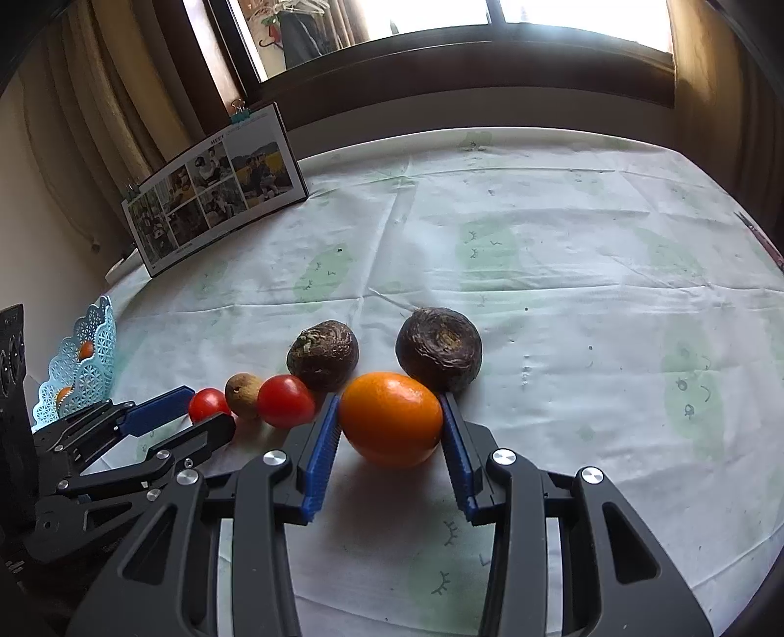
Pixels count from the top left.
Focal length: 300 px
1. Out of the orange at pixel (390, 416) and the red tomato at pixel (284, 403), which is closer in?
orange
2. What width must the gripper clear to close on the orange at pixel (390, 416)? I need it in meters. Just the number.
0.038
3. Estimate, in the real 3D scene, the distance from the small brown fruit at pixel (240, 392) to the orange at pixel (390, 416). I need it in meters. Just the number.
0.090
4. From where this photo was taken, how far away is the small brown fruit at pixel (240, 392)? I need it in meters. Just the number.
0.142
